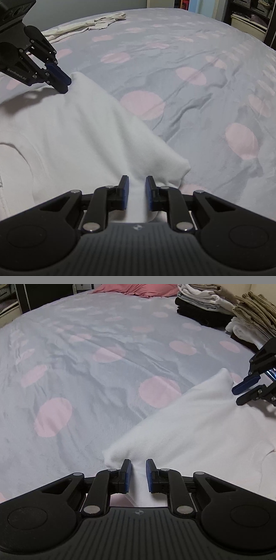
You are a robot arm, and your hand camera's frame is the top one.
Depth order question: does the white T-shirt at (63, 135) come after the pale loose garment at (90, 25) going away from the camera? Return a boolean. -> False
What is the true 3D distance from the white T-shirt at (63, 135) to the pale loose garment at (90, 25)? Give it in cm. Leave out the unit. -> 57.7
What's the straight distance from the point at (265, 172) over to the point at (179, 95)? Give it in cm. Leave out the unit. -> 19.7
